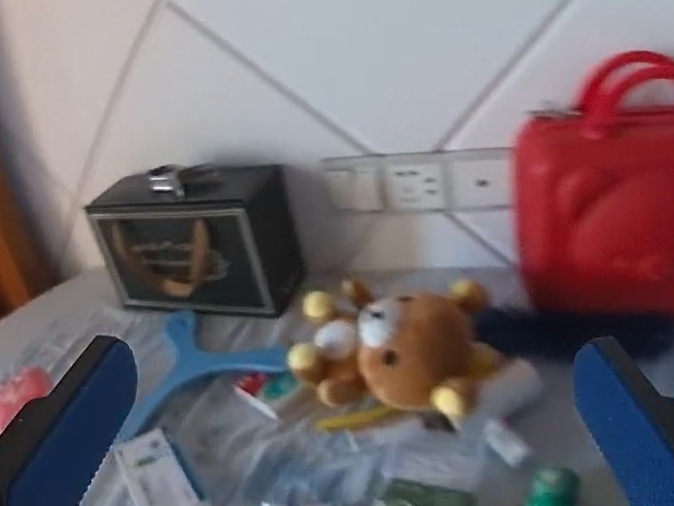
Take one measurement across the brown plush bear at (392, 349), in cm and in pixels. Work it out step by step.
Physical size ≈ 19.7 cm
Endpoints: (290, 350), (489, 349)
Size in pixels = √((489 - 290)² + (350 - 349)²) = 199 px
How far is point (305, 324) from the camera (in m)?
0.68
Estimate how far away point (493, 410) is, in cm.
45.7
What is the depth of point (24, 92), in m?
0.80
